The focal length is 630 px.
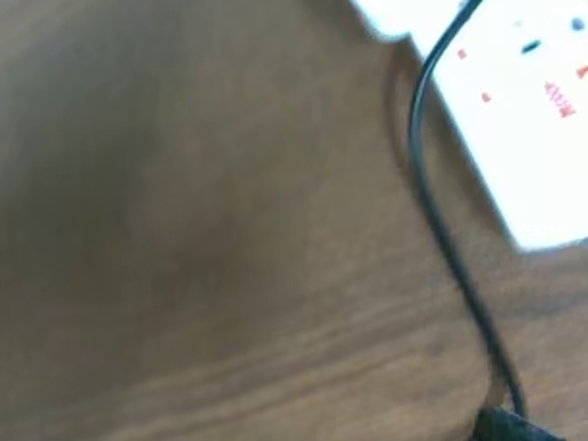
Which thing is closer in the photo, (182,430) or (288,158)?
(182,430)

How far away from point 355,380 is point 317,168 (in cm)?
9.9

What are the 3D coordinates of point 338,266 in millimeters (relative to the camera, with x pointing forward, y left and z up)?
(291, -18, -21)

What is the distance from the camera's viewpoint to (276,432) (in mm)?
278

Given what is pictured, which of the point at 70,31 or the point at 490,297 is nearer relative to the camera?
the point at 490,297

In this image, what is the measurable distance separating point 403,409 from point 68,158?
230mm

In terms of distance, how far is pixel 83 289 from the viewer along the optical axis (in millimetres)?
329

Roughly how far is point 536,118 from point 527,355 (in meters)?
0.090

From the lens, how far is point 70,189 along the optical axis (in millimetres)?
351

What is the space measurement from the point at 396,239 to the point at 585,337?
7.8 centimetres

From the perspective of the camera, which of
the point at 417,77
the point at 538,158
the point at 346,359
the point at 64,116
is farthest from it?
the point at 64,116

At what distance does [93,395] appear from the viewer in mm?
309

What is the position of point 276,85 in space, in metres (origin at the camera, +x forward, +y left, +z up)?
(0.328, 0.010, 0.070)

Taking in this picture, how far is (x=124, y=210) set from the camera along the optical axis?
13.19 inches

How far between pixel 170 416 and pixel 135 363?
33 millimetres

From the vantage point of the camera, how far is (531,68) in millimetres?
263

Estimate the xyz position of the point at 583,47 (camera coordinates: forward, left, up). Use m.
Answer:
(0.260, -0.107, 0.066)

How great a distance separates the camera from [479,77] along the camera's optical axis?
10.57 inches

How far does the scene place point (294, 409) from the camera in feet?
0.917

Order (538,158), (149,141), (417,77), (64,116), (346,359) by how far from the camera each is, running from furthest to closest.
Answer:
(64,116), (149,141), (417,77), (346,359), (538,158)

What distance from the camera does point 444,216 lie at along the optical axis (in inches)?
11.18

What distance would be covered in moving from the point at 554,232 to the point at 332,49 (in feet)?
0.452

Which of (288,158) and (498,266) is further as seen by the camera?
(288,158)
